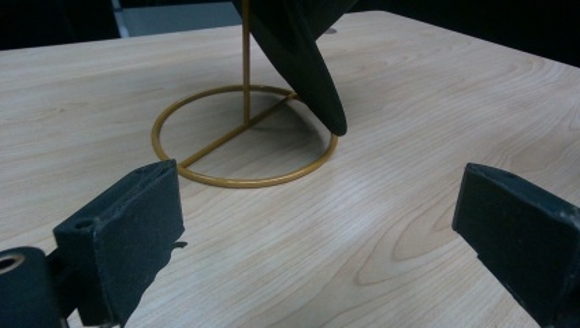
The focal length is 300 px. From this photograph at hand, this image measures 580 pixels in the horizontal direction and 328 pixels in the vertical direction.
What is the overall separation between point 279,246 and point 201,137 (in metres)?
0.127

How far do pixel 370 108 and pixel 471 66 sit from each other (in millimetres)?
240

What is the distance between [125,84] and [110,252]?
0.318m

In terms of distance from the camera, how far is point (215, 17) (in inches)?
64.90

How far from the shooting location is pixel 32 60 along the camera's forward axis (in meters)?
0.362

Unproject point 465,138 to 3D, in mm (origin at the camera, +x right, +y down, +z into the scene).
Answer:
(162, -24, 272)

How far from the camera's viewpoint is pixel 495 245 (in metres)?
0.078

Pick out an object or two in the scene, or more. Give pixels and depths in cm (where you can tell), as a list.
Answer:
- gold wire stand (246, 108)
- table (411, 205): 20.1 cm

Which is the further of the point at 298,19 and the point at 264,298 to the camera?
the point at 298,19

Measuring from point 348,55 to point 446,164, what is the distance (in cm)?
26.0

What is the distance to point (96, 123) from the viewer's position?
0.260 m

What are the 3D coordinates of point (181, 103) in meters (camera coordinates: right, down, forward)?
(-0.106, -0.060, 0.290)

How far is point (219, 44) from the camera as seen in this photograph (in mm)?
444

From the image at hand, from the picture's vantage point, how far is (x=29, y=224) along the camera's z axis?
0.566 feet

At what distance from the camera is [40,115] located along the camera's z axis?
0.266 meters

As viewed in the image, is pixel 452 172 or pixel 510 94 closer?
pixel 452 172

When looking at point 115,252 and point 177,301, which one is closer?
point 115,252

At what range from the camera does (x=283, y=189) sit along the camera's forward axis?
0.207 meters
